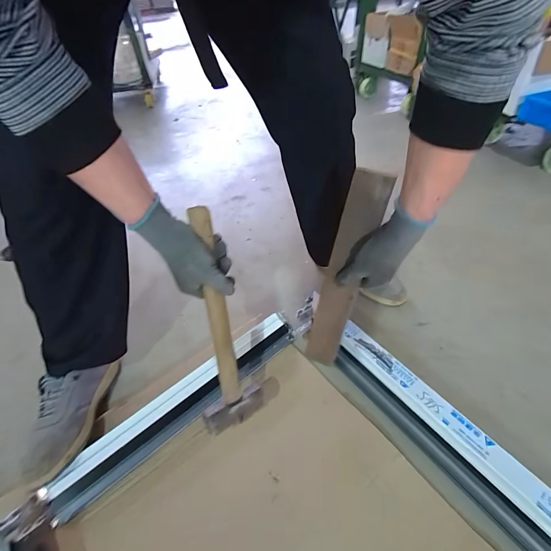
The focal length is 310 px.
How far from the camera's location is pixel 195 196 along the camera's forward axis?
134.6cm

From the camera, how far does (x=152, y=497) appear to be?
565 millimetres

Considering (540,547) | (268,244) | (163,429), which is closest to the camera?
(540,547)

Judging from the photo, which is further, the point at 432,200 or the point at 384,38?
the point at 384,38

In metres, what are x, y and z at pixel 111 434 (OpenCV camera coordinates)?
(-0.310, 0.299, 0.586)

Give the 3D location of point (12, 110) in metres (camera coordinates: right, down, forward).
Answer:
(-0.246, -0.155, 0.284)

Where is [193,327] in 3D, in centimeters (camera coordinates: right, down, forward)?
(-20.5, 12.9, 77.4)

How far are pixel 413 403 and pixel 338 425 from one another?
14.9 cm

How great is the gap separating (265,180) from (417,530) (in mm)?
1200

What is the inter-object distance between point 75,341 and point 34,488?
0.823ft

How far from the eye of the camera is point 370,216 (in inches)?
18.41

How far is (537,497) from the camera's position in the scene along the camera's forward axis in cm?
45.9

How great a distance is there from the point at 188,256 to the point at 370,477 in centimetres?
49.2

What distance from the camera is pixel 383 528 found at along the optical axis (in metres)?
0.51

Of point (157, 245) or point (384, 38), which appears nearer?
point (157, 245)

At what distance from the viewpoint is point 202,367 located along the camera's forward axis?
662mm

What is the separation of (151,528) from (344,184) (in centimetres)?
72.4

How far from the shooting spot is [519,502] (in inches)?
18.55

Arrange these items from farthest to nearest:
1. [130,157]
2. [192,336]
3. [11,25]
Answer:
[192,336] → [130,157] → [11,25]

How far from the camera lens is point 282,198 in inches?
48.25

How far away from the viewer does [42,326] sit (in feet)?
1.83

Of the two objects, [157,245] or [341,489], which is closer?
[157,245]

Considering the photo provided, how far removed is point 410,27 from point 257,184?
49.81 inches
